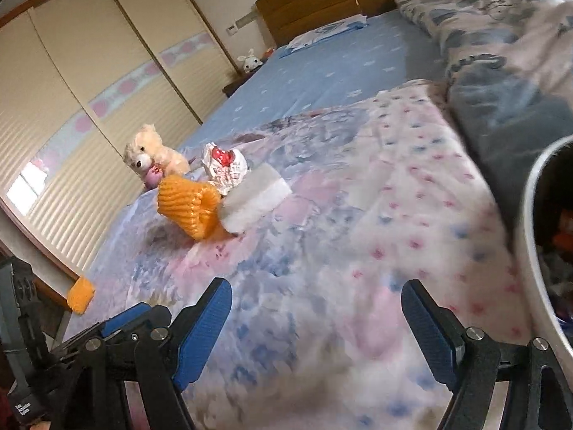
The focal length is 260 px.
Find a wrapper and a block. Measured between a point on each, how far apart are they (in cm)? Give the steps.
Wrapper: at (224, 166), depth ≈ 30.9 cm
Block: at (255, 199), depth ≈ 24.9 cm
Gap across the image ≈ 7.3 cm
Depth gap = 30.9 - 24.9 = 6.0 cm
Distance = sqrt(gap across the image^2 + depth gap^2) = sqrt(7.3^2 + 6.0^2) = 9.4 cm
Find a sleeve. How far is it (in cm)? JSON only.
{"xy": [188, 203], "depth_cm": 25.3}
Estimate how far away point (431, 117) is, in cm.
25.4
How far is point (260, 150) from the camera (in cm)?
38.8
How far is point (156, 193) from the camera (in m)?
0.523
